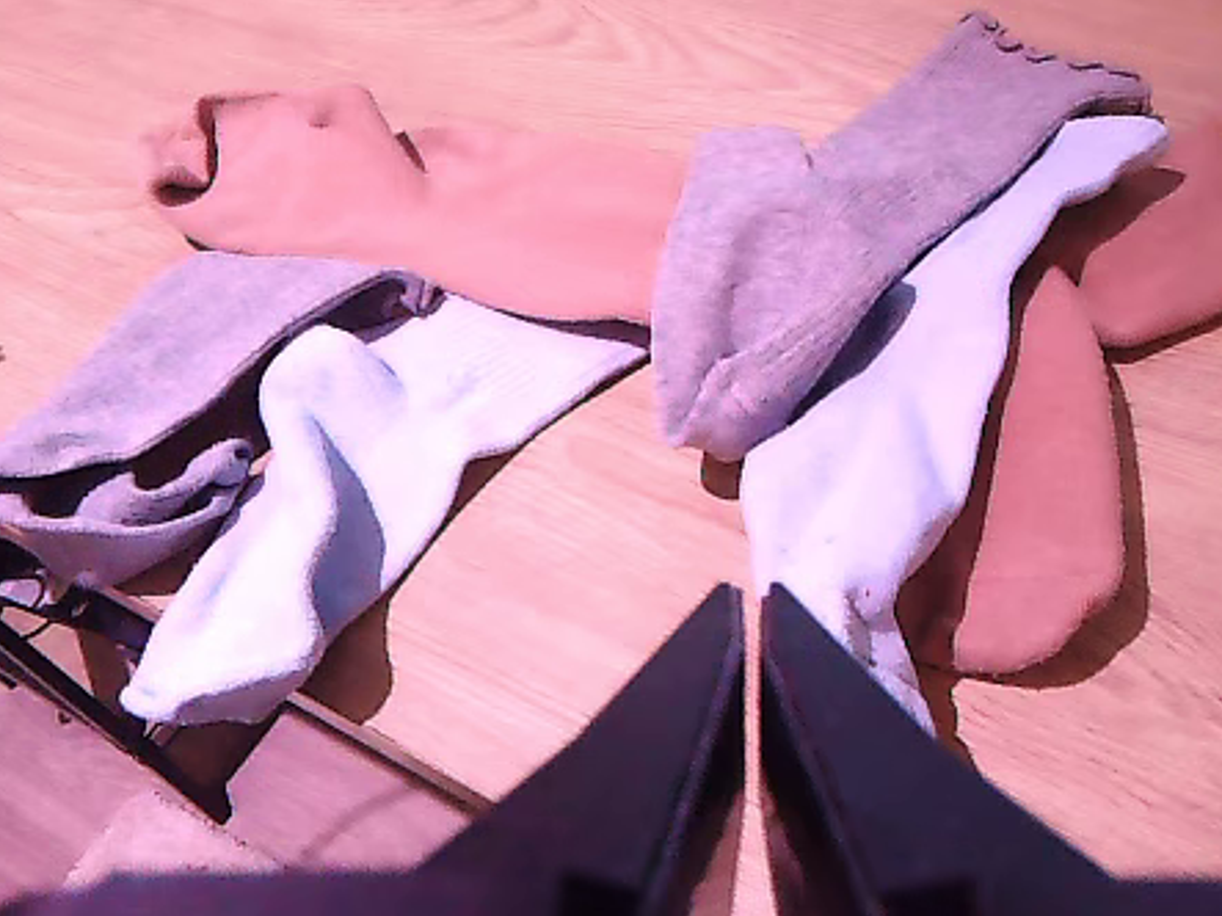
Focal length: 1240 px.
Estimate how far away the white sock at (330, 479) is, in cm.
37.3
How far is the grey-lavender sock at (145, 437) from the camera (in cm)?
37.4
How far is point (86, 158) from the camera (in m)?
0.51
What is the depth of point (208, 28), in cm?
55.8
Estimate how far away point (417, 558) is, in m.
0.36
